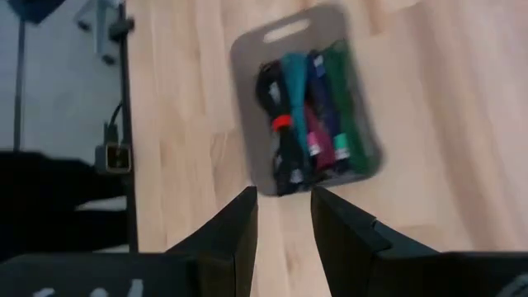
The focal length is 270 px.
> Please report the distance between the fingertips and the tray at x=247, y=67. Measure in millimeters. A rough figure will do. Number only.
334
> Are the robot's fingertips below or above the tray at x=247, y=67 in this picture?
below
